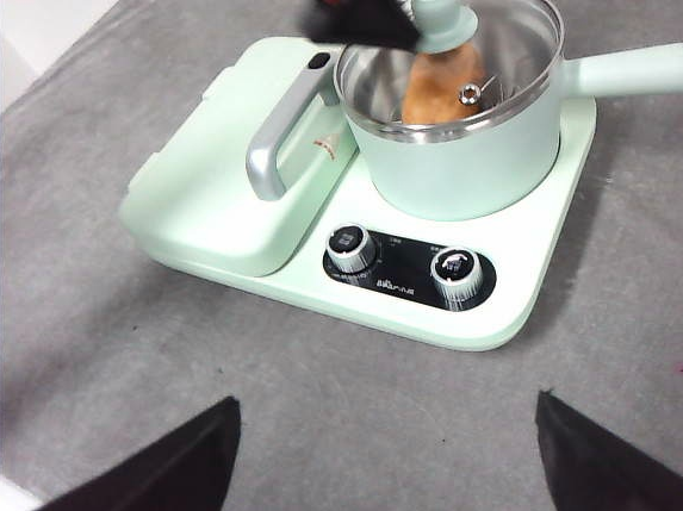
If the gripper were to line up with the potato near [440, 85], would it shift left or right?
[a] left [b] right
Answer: [b]
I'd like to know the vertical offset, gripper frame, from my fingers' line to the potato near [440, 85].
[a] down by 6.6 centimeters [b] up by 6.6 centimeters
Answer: [b]
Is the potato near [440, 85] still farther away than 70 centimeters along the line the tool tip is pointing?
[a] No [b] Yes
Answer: [a]
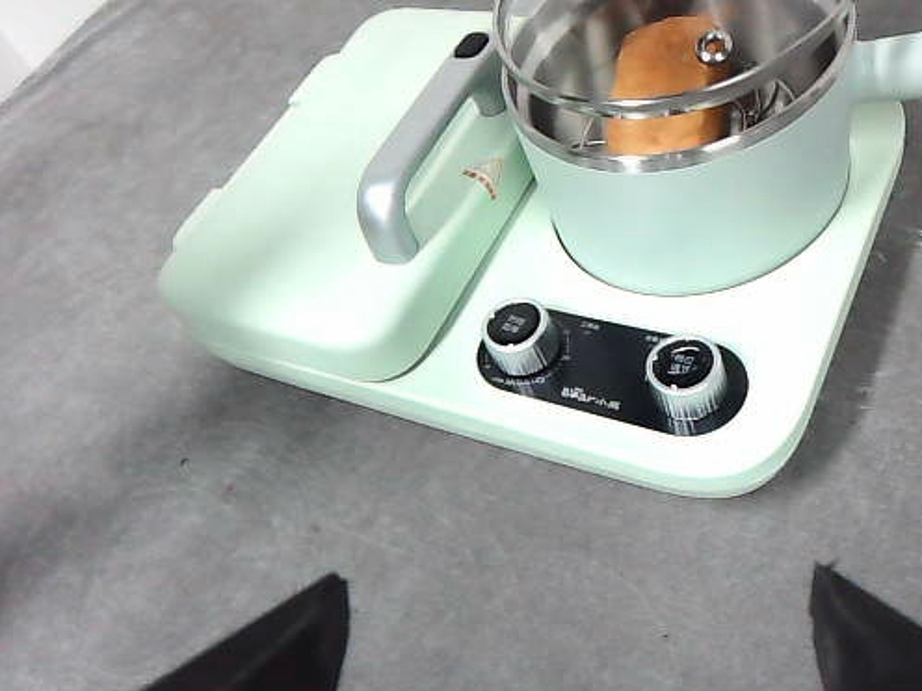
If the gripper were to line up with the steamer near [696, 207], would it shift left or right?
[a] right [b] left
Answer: [a]
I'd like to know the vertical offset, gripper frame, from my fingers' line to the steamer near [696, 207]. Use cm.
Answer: Up by 2.0 centimeters.
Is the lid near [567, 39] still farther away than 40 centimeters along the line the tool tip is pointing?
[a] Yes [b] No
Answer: [b]
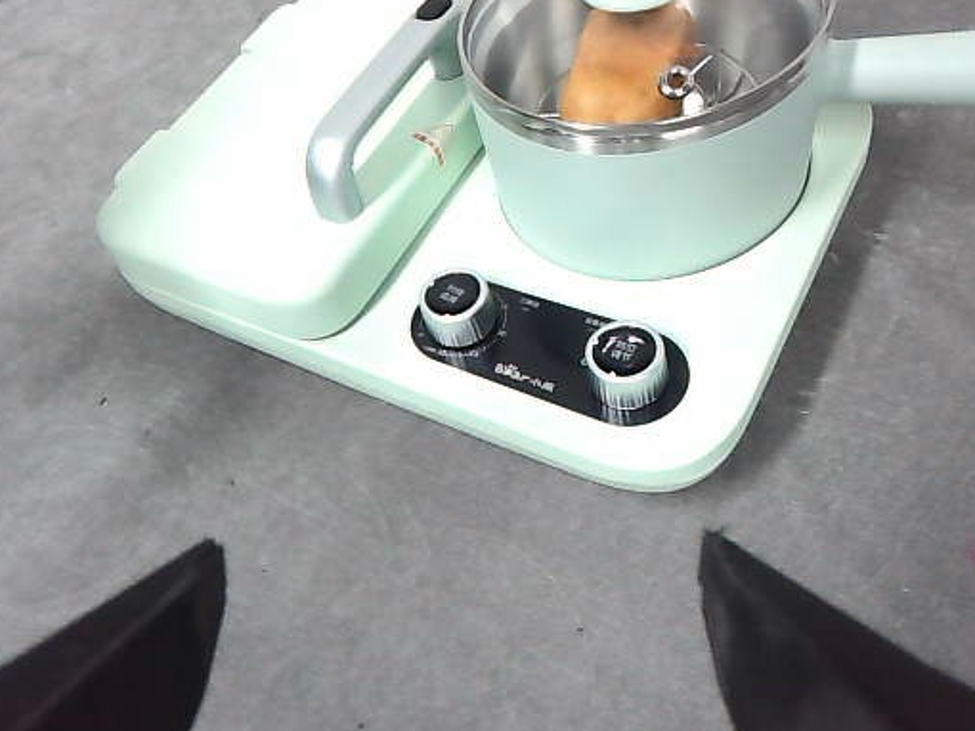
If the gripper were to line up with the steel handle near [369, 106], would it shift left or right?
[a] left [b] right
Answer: [a]
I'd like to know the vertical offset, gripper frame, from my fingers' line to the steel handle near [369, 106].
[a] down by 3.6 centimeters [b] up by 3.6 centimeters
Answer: [b]
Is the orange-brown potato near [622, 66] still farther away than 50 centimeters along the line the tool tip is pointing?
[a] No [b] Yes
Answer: [a]
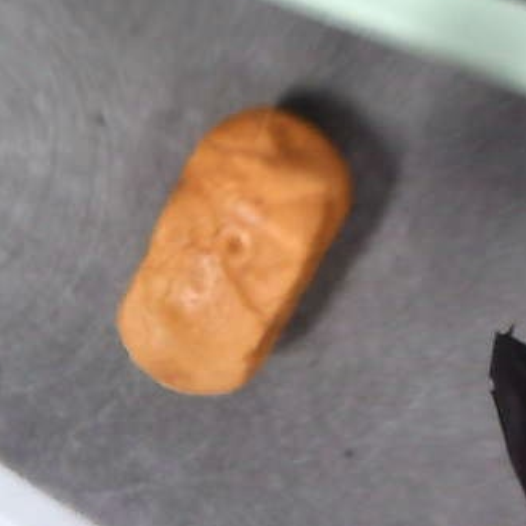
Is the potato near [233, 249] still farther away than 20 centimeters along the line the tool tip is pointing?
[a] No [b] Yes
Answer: [a]
